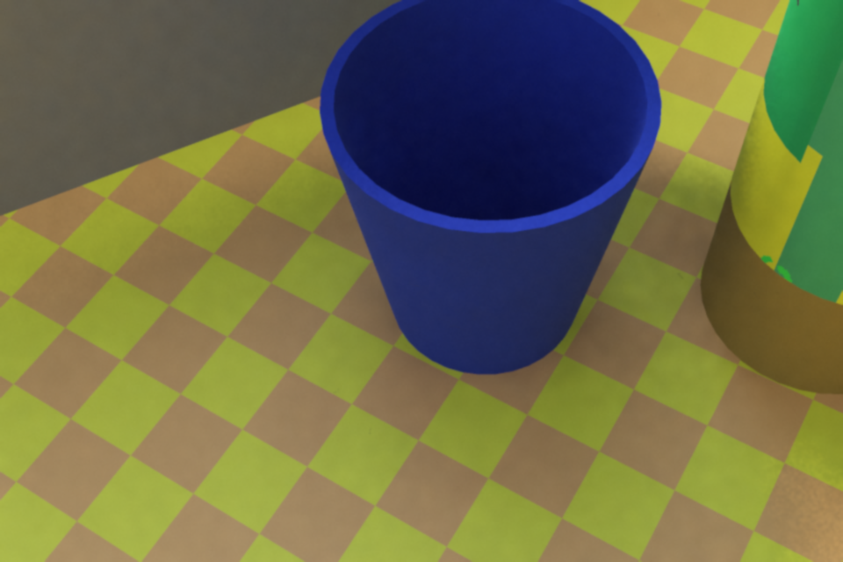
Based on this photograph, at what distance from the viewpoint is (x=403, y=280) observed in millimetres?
241

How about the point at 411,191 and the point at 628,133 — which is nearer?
the point at 628,133

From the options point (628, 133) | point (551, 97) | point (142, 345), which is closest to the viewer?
point (628, 133)

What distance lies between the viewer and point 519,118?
0.888ft

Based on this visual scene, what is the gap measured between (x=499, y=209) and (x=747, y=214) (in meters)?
0.075

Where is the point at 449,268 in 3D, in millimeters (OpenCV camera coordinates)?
(6, -3, 223)

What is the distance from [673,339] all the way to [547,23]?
0.297 ft

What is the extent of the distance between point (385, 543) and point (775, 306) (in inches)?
4.27

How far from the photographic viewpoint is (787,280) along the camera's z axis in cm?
24.2

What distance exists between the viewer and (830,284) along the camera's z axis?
23.3cm

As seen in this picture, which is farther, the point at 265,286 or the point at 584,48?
the point at 265,286

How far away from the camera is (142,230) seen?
0.306m

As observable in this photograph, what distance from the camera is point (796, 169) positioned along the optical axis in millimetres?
218

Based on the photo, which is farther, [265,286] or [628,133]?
[265,286]

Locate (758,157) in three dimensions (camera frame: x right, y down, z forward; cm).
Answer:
(7.4, -2.7, 23.3)

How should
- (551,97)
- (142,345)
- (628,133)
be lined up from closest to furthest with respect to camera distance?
(628,133) → (551,97) → (142,345)

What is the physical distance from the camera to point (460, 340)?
0.257 m

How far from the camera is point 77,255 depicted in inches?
11.90

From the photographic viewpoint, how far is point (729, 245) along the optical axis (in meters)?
0.259

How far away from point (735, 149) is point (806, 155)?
4.10 inches

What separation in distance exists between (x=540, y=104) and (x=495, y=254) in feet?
0.214

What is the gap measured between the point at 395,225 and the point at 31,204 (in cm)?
14.8

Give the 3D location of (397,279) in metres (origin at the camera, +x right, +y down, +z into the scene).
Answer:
(-0.006, 0.000, 0.244)
